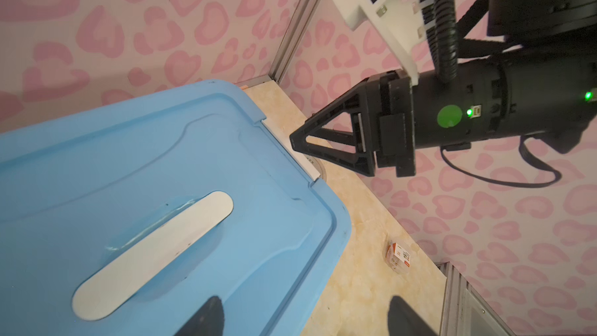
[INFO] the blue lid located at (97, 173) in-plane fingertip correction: Left 15.1 centimeters and up 1.9 centimeters
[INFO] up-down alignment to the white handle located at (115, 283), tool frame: Down 2.9 centimeters
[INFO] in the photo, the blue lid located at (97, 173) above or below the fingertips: Above
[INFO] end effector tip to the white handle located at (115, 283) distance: 12.8 centimeters
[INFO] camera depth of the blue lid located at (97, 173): 16.4 centimeters
